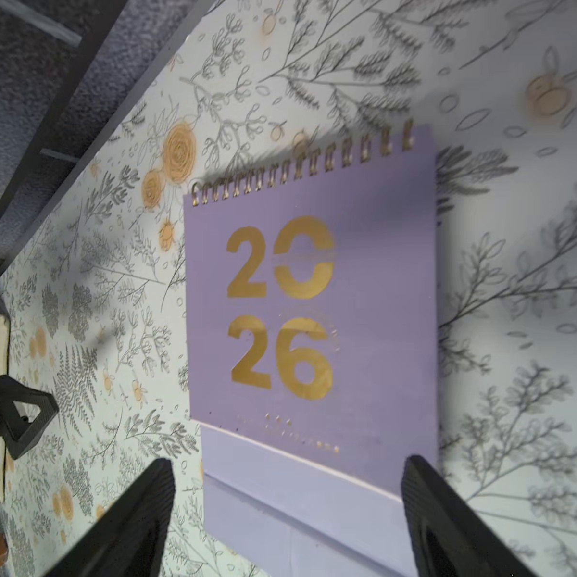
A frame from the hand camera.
Prompt: I need the approach-axis distance from the fingertips to the lavender calendar at <313, 235>. Report lengths in centimeters. Roughly is fine. Spell it out.
Response: eight centimetres

Prompt: Tell me the sideways offset of the gold spiral binding at <252, 177> relative to the end effector. Report lengths in centimeters. Roughly is fine. Spell it out.
Response: two centimetres to the left

Prompt: wrist cam says up or down from the gripper axis for the gold spiral binding at <252, 177>?
Response: up

Prompt: up or down in the picture so the gripper points at the lavender calendar at <313, 235>
Response: up

Prompt: Along the approach vector, what's the offset from the TCP to the gold spiral binding at <252, 177> in centimeters? Roughly is fine. Spell it out.
Response: eleven centimetres

